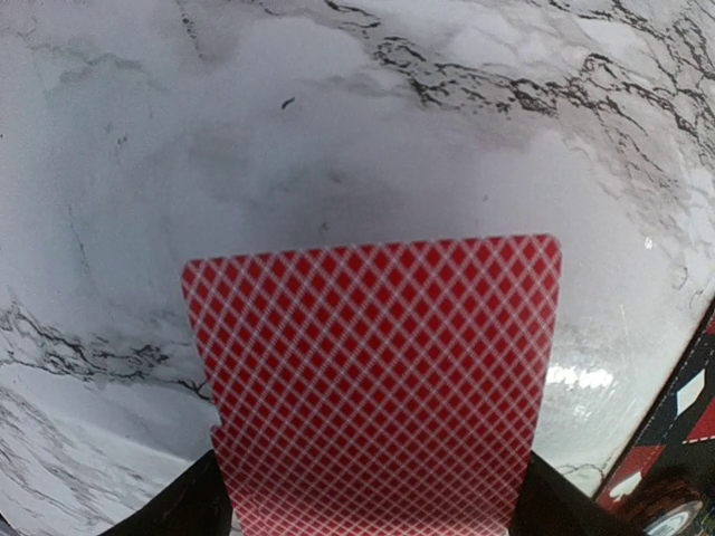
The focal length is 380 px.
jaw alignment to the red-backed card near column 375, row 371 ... right: 0.1 cm; up: 4.5 cm
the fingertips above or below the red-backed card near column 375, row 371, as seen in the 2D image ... below
